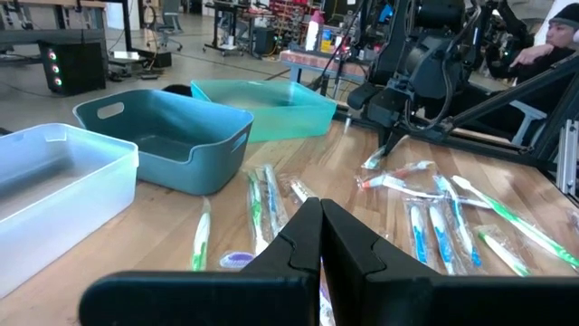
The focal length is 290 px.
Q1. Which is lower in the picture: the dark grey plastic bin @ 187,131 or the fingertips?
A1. In the picture, the fingertips appear lower than the dark grey plastic bin @ 187,131.

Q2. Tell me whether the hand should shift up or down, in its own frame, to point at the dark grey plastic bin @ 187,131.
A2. The gripper should go down.

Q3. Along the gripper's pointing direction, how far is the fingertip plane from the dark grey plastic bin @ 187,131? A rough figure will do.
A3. 37 centimeters.

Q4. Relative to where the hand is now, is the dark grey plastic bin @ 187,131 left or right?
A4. Pretty sure it's left.

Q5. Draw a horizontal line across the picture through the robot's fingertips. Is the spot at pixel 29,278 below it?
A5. Yes.

